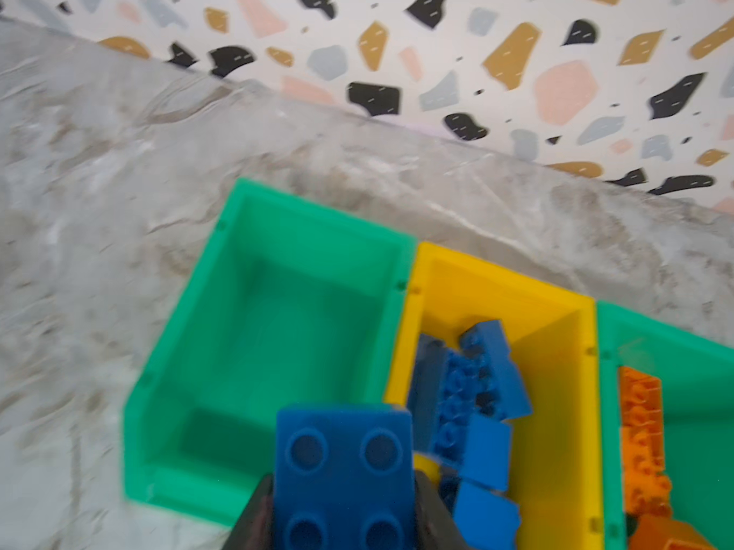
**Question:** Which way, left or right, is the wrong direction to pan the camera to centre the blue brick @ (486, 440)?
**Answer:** Left.

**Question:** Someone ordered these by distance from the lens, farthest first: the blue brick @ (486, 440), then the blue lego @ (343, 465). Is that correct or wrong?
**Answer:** Correct.

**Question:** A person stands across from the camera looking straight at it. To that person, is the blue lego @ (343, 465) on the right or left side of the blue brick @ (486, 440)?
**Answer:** Right.

